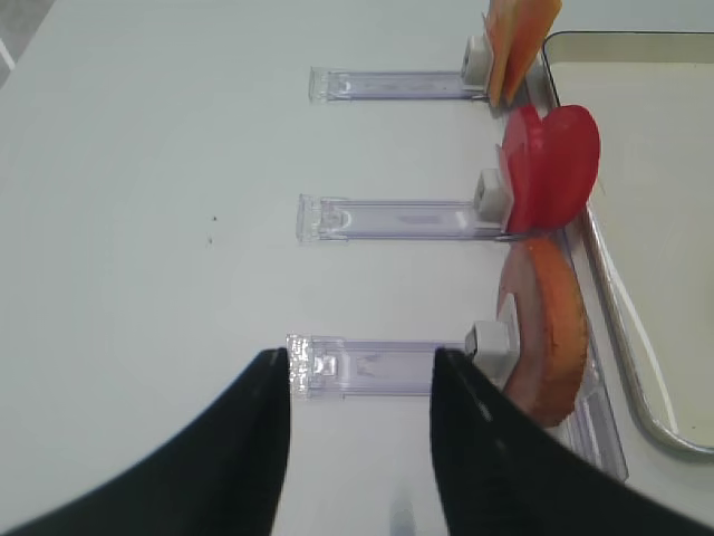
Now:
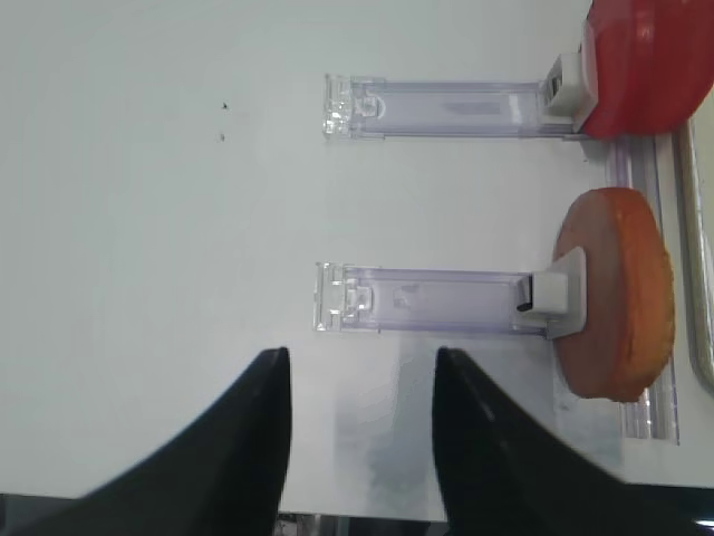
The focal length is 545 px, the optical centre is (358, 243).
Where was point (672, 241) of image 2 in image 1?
[594, 317]
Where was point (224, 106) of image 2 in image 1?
[214, 217]
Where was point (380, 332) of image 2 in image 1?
[345, 397]
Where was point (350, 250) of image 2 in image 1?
[318, 327]
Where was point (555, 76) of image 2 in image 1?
[480, 189]
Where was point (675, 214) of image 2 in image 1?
[593, 296]
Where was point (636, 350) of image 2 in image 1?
[558, 345]
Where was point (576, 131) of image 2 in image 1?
[503, 232]
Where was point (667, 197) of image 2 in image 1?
[584, 283]
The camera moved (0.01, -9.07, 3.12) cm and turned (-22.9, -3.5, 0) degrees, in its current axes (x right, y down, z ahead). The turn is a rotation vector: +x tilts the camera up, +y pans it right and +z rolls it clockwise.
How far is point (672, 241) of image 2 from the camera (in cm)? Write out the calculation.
Match in image 1: (594, 317)
Lens distortion: small
Corrected for the turn = (594, 317) rotated by (22.9, 3.5, 0) degrees = (642, 94)
Disparity in y = 94 - 241 = -147 px
Pixels from centre = 94 - 243 = -149 px
Depth = (focal length · move down - pixels from centre · move ahead) / disparity = (545 · (-9.07) - (-149) · 3.12) / (-147) = (-4943.15 - (-464.88)) / (-147) = -4478.27 / (-147) = 30.5 cm
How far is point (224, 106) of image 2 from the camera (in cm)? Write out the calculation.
Match in image 1: (214, 217)
Lens distortion: small
Corrected for the turn = (214, 217) rotated by (22.9, 3.5, 0) degrees = (236, -16)
Disparity in y = -16 - 106 = -122 px
Pixels from centre = -16 - 243 = -259 px
Depth = (focal length · move down - pixels from centre · move ahead) / disparity = (545 · (-9.07) - (-259) · 3.12) / (-122) = (-4943.15 - (-808.08)) / (-122) = -4135.07 / (-122) = 33.9 cm
